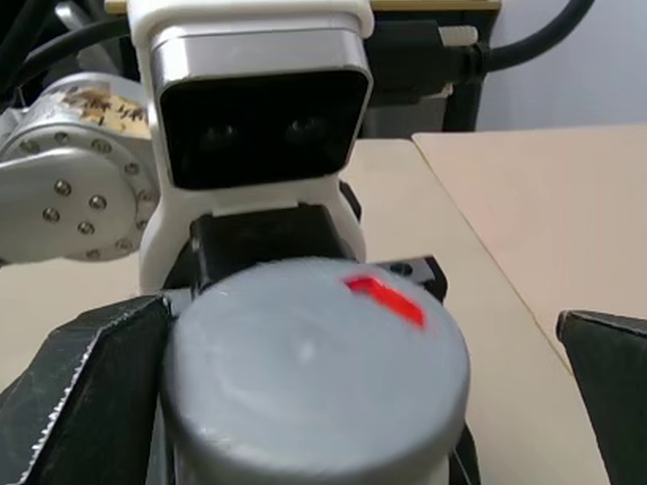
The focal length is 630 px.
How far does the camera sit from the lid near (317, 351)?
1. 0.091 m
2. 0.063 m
1
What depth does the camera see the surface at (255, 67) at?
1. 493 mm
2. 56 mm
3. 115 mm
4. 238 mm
3
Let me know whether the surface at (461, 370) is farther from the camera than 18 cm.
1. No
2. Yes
1
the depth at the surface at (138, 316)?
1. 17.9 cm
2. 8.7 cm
2
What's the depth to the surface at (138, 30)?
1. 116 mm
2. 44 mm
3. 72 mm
1
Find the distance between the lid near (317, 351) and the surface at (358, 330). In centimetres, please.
0.8 cm
